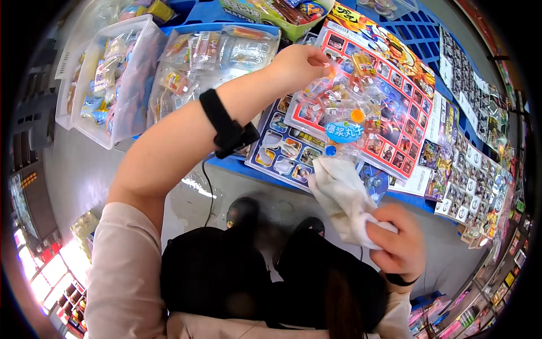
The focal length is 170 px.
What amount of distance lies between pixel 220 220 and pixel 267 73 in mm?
526

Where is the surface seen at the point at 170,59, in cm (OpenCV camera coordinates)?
(-21.5, -24.6, 25.8)

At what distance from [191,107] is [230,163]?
0.754 ft

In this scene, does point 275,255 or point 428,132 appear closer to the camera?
point 428,132

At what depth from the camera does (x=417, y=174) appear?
1.237ft

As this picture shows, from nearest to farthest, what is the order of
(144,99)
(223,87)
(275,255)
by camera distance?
(223,87)
(144,99)
(275,255)

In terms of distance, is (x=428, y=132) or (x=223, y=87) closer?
(x=223, y=87)

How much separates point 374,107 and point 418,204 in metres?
0.373

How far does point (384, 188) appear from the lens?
0.380 meters

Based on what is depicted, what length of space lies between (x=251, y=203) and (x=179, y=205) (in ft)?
0.932

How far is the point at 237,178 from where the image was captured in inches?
21.43

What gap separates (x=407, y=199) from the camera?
401 millimetres

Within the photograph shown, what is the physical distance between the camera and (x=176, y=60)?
0.275 meters

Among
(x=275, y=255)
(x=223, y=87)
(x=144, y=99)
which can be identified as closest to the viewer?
(x=223, y=87)

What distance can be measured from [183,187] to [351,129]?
54.1 centimetres

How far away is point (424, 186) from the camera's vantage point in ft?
1.254

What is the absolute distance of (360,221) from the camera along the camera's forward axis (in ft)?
0.481

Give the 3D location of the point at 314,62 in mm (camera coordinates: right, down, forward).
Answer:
(70, -188, 239)

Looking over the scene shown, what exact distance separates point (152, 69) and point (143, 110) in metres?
0.100

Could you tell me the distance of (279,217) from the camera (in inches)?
22.92

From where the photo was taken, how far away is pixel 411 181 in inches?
15.11

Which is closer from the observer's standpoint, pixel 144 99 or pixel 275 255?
pixel 144 99

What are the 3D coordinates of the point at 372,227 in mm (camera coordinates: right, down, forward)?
(99, 52, 144)
